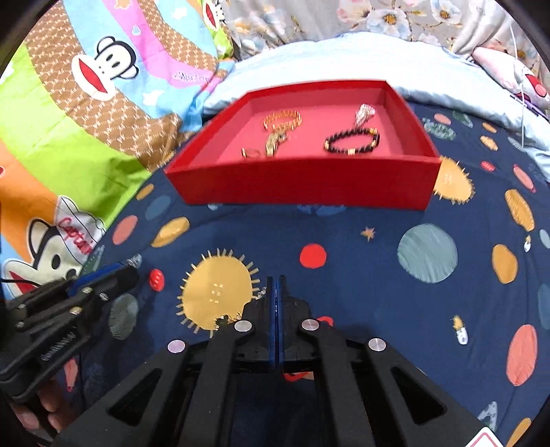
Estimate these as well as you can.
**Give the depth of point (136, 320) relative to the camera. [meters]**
About 0.149 m

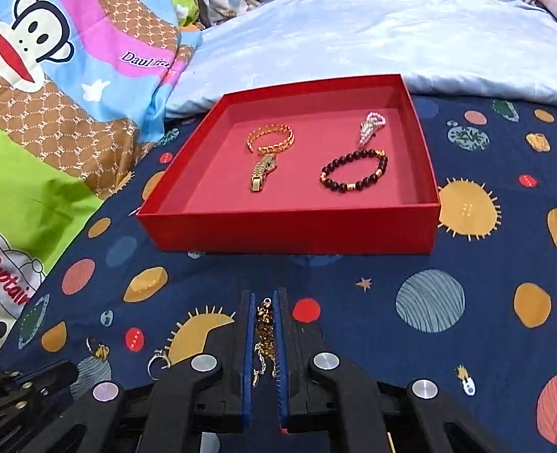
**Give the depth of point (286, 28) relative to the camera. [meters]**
About 0.670 m

